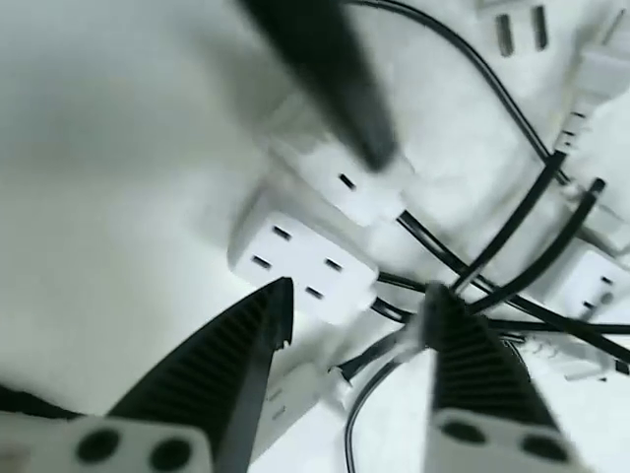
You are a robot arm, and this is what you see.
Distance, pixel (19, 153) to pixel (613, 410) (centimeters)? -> Around 29 centimeters.
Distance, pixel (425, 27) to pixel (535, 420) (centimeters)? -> Around 14 centimeters.
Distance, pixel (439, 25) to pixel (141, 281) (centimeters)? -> Around 14 centimeters.
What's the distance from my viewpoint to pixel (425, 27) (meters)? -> Around 0.16 meters.
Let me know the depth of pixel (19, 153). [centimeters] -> Around 14 centimeters.
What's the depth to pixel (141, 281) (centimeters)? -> Around 16 centimeters.
